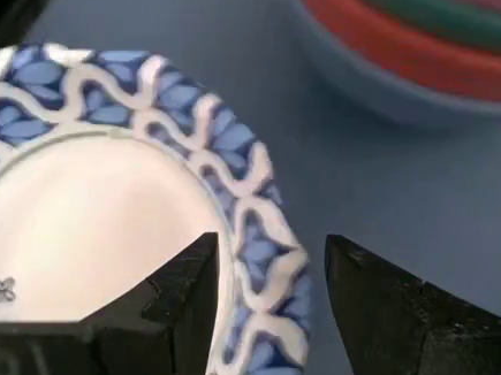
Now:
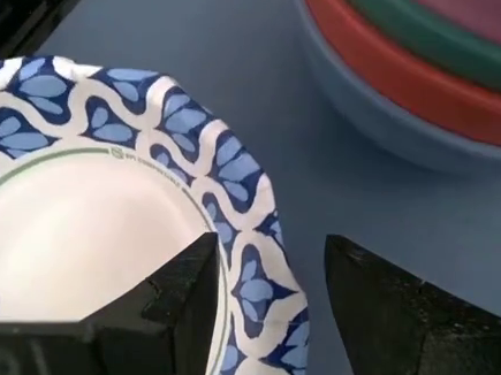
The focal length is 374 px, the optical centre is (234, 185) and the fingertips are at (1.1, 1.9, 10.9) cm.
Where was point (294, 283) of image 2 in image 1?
[294, 240]
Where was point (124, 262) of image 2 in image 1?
[133, 242]
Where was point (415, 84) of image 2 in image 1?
[409, 52]
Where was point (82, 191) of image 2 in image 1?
[84, 174]
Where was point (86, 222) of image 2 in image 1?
[93, 205]
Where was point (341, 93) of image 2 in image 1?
[334, 67]
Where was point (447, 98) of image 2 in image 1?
[441, 63]
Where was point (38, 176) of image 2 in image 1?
[40, 162]
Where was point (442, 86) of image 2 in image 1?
[438, 53]
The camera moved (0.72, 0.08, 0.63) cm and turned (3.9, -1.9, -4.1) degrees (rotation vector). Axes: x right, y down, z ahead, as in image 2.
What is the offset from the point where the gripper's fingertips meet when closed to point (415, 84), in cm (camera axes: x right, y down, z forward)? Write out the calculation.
Same point in image 1: (409, 52)
Lens distortion: small
Without the rotation = (409, 52) rotated by (-3.9, 1.9, 4.1) degrees = (429, 91)
Disparity in x = 429 - 415 = 14 px
Pixels from centre = 429 - 234 = 195 px
Depth = (focal length * move right - pixels from centre * move ahead) / disparity = (374 * 0.72 - 195 * 0.63) / 14 = (269.28 - 122.85) / 14 = 146.43 / 14 = 10.5 cm
Right of the camera = (x - centre x) * depth / focal length = (415 - 234) * 10.5 / 374 = 5.1 cm
Down from the camera = (y - centre y) * depth / focal length = (84 - 185) * 10.5 / 374 = -2.8 cm
From the fingertips = (right, down, depth) - fingertips = (5.1, -2.8, 10.5) - (1.1, 1.9, 10.9) = (4.0, -4.7, -0.4) cm
Is that point where the fingertips would close? no
